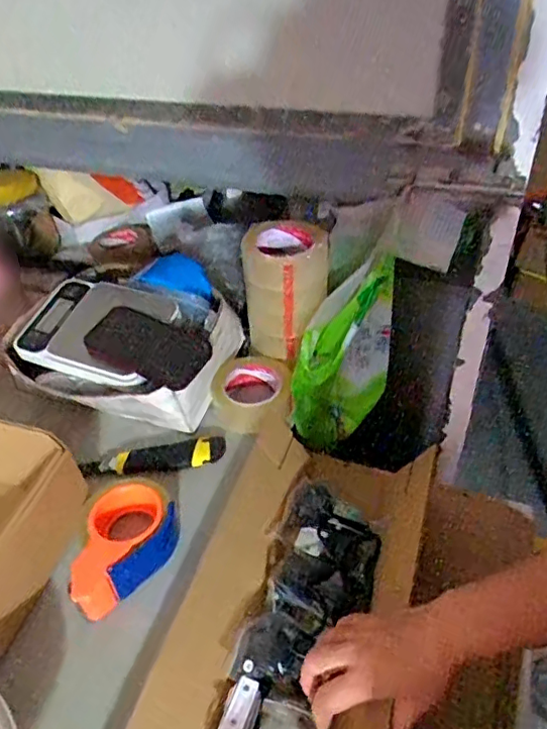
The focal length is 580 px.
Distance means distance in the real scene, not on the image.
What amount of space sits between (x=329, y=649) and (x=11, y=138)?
1.050 meters

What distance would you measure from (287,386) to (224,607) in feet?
1.054

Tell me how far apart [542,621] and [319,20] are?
1.858ft

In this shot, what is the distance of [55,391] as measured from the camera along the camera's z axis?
772 mm

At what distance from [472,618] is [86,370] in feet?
1.811

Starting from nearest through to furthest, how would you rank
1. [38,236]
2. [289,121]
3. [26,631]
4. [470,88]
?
1. [26,631]
2. [470,88]
3. [289,121]
4. [38,236]

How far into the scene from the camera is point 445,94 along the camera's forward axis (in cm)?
70.6

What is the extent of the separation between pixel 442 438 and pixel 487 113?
506 millimetres

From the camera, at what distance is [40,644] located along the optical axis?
56.2 cm

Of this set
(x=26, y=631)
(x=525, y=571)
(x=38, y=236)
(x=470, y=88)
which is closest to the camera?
(x=525, y=571)

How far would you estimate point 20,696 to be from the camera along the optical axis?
534mm

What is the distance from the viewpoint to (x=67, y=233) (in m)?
1.253

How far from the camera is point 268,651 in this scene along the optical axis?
0.588 metres

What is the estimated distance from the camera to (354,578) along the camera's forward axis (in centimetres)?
65.6

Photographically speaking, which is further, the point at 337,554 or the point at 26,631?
the point at 337,554

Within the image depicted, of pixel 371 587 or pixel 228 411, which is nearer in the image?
pixel 371 587

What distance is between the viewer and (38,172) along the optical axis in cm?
117.0

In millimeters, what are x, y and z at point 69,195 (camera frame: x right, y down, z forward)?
(-427, -353, 1204)

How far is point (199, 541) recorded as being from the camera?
679 mm

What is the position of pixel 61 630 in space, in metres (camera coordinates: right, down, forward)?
(-0.212, 0.266, 0.576)

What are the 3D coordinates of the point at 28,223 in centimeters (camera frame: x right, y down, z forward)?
(-52.1, -30.0, 122.9)

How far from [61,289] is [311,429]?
1.523 feet

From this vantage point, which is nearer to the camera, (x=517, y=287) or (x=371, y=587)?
(x=371, y=587)
